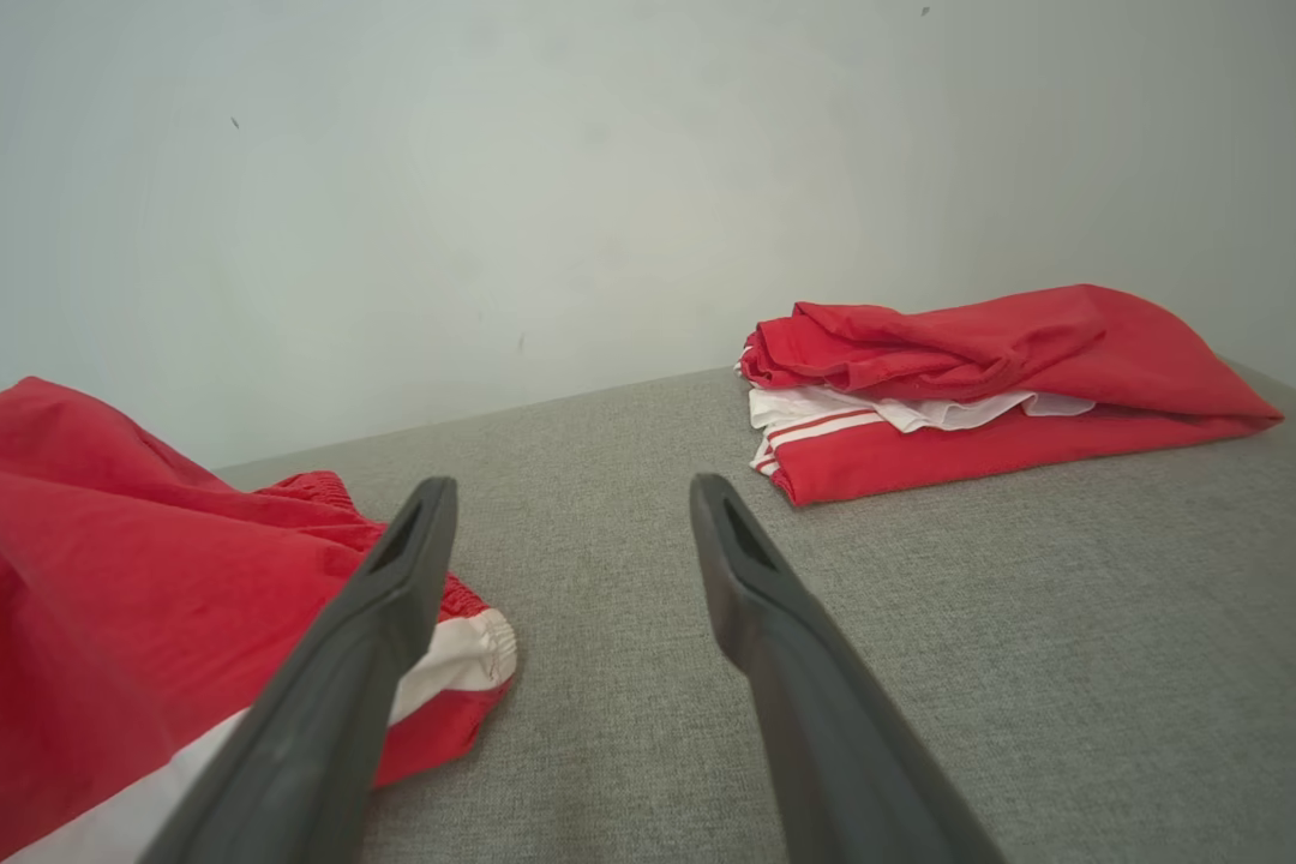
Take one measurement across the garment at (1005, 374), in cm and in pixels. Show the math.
Physical size ≈ 21.6 cm
Endpoints: (751, 411), (1206, 346)
Size in pixels = √((1206 − 751)² + (411 − 346)²) = 460 px
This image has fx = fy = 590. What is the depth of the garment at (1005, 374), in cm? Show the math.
Distance = focal length × physical size ÷ size in pixels = 590 × 21.6 ÷ 460 = 27.7 cm
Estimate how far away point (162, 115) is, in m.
0.483
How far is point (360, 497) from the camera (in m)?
0.349
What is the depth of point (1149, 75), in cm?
44.1
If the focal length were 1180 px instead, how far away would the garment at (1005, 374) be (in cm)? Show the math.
Distance = focal length × physical size ÷ size in pixels = 1180 × 21.6 ÷ 460 = 55.4 cm
